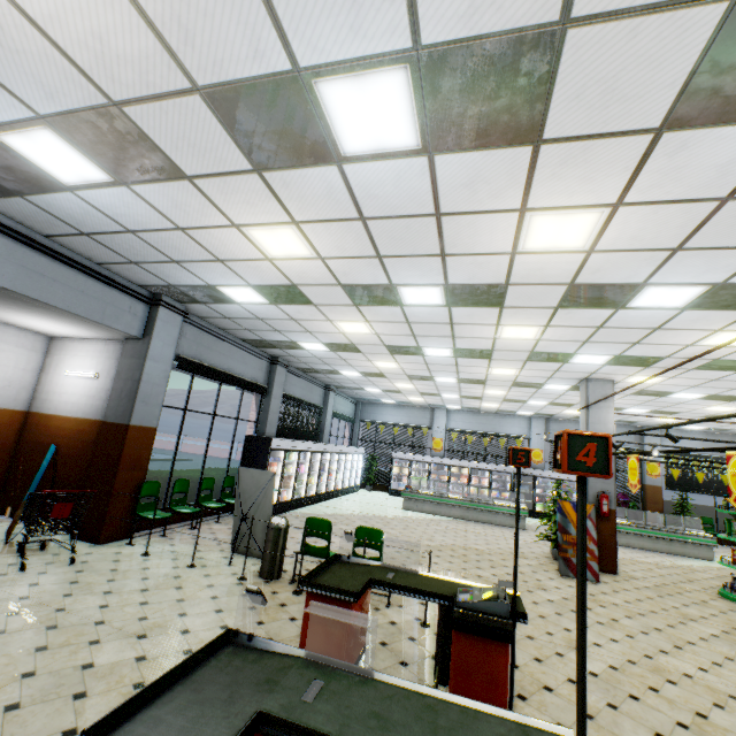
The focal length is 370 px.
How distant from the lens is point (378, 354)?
10688 mm

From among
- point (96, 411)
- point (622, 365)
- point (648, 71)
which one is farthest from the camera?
point (622, 365)

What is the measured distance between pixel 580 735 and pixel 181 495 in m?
9.78

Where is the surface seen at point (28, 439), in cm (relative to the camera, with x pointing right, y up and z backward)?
(-755, -160, -818)

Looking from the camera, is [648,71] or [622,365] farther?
[622,365]

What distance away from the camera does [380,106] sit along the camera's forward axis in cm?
293

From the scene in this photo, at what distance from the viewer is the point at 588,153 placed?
3.13 metres

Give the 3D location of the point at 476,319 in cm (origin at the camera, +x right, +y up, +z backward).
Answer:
(209, 94, -709)

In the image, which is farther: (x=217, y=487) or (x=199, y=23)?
(x=217, y=487)

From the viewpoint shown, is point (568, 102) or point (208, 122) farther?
point (208, 122)

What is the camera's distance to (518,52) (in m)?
2.43

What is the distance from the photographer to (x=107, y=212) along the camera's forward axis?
16.2 ft

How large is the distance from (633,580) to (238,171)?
11761 millimetres

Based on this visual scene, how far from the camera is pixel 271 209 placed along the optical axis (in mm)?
4449

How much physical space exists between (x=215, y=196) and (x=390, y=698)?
4883 millimetres

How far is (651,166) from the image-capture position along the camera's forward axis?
3174mm

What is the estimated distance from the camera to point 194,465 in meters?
24.0

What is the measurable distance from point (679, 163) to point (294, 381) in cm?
1277

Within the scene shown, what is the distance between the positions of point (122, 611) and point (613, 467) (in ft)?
35.7

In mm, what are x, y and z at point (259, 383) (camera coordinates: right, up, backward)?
(-3468, -495, -11742)

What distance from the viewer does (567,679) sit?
432cm

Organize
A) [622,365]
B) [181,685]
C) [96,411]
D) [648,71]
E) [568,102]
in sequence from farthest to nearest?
[622,365] > [96,411] > [568,102] > [648,71] > [181,685]

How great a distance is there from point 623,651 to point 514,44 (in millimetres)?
7209
